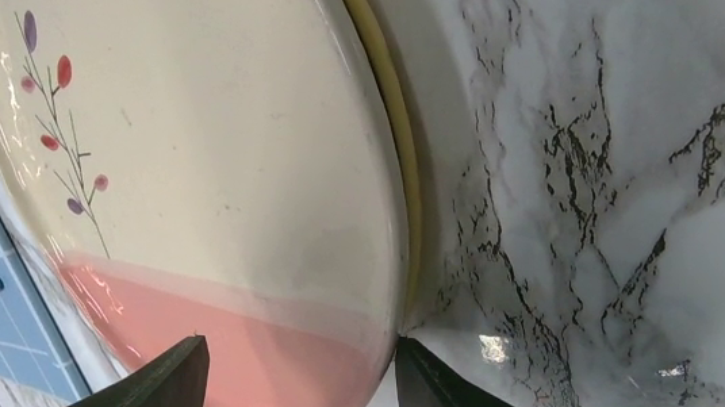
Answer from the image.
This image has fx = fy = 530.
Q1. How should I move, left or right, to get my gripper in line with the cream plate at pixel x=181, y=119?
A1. Left.

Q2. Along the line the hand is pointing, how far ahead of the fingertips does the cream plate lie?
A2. 6.1 centimetres.

